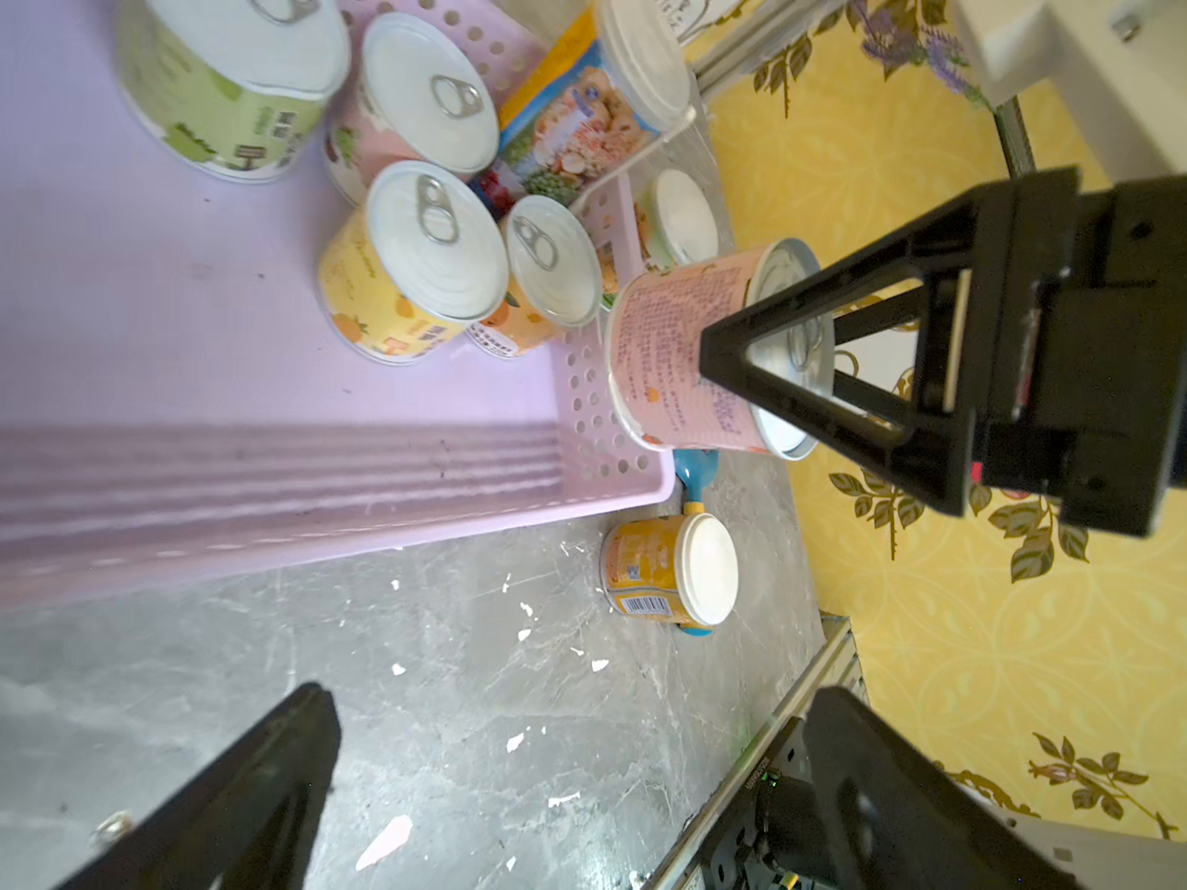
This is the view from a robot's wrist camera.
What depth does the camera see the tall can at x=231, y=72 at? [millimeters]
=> around 186 mm
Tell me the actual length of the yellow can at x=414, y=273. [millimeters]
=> around 93 mm
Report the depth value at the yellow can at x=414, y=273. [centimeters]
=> around 22.3 cm
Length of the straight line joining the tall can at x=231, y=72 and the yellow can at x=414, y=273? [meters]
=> around 0.091 m
